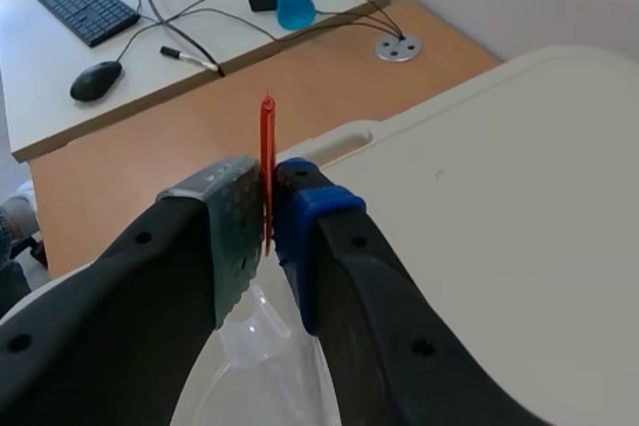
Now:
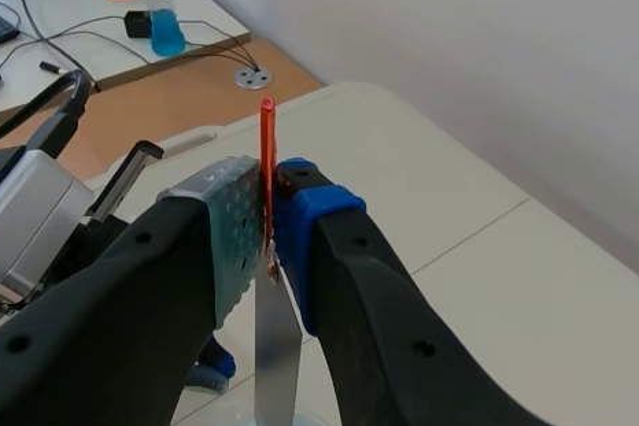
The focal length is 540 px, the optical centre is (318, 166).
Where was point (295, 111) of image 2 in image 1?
[479, 96]
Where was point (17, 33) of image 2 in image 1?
[137, 17]
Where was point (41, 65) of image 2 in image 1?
[162, 50]
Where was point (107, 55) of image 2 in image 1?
[230, 34]
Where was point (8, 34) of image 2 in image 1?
[129, 20]
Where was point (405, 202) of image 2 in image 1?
out of view
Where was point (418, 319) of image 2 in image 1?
on the gripper
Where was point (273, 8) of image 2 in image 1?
out of view
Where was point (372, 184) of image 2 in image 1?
[618, 208]
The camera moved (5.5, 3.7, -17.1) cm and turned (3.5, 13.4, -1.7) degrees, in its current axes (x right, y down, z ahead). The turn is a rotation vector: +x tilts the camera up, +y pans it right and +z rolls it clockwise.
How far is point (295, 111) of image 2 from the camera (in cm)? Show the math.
In image 1: (479, 96)
Lens distortion: small
Corrected for the turn = (479, 96) rotated by (-3.5, -13.4, 1.7) degrees = (349, 134)
Shift in x = 349 - 295 = 54 px
Pixels from centre = 349 - 318 = 31 px
Depth = (focal length × move right - pixels from centre × move ahead) / shift = (540 × 5.5 - 31 × (-17.1)) / 54 = (2970 - (-530.1)) / 54 = 3500.1 / 54 = 64.8 cm
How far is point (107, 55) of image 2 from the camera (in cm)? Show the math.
In image 1: (230, 34)
Lens distortion: small
Corrected for the turn = (230, 34) rotated by (-3.5, -13.4, 1.7) degrees = (99, 56)
Shift in x = 99 - 107 = -8 px, too small to triangulate
Depth by eye ≈ 108.4 cm
